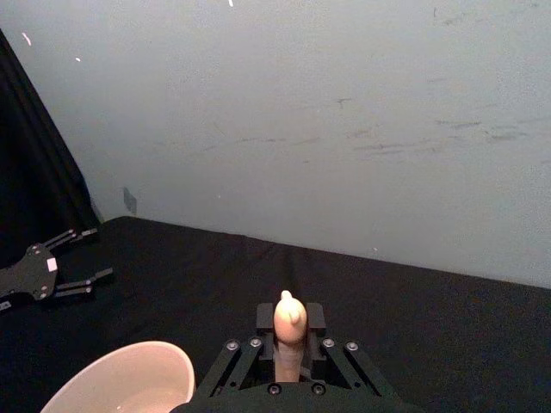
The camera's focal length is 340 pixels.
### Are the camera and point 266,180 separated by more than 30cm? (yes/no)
yes

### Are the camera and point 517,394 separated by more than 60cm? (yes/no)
no

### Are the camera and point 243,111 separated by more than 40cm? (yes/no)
yes

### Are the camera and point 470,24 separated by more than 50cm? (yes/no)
no

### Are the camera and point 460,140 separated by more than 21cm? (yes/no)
yes

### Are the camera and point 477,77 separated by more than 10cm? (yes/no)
yes

